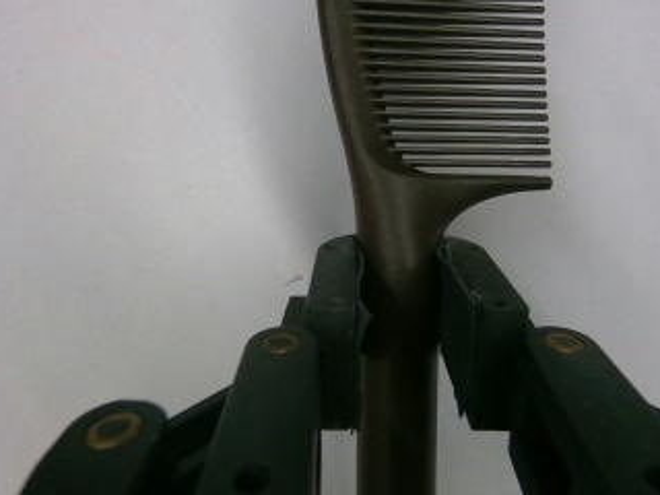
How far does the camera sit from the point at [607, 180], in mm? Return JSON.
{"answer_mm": 140}
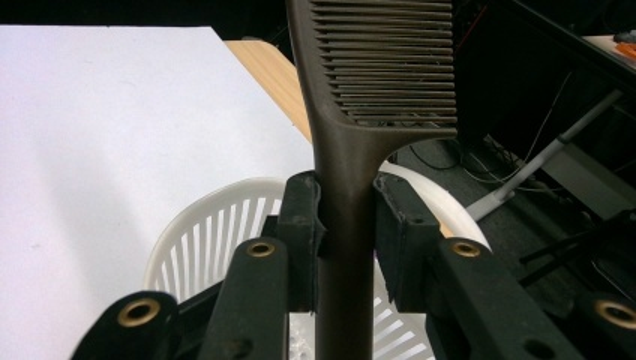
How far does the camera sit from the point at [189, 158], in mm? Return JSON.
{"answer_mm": 275}
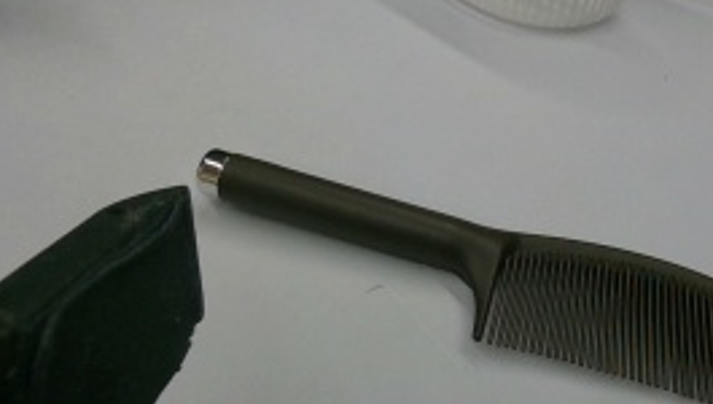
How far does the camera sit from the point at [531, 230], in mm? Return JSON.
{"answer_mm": 224}
